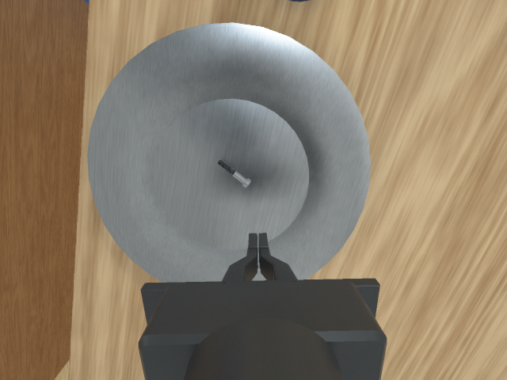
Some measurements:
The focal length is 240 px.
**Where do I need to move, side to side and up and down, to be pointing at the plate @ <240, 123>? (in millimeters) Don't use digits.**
Fifteen millimetres to the left, eighty-five millimetres up

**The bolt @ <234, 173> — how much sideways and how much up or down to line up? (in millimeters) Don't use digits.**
Twenty-one millimetres to the left, thirty-nine millimetres up

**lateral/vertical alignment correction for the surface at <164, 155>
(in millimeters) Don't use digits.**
Eighty-eight millimetres to the left, fifty-six millimetres up

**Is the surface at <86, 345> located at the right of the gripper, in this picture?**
No

